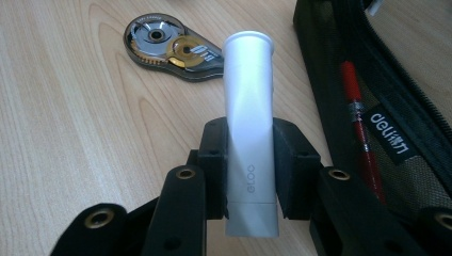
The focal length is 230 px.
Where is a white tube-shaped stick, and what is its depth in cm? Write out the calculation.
Location: (248, 123)
Endpoints: (249, 31), (252, 236)
Size in pixels = √((252 - 249)² + (236 - 31)²) = 205 px
Actual size ≈ 9.5 cm
Depth = focal length × actual size / size in pixels = 230 × 9.5 / 205 = 10.7 cm
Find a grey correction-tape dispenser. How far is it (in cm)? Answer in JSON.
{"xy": [170, 47], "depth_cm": 17.4}
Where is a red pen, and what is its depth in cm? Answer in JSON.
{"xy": [360, 128], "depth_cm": 10.4}
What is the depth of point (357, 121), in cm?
10.6
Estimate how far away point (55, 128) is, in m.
0.151
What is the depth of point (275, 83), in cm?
18.4
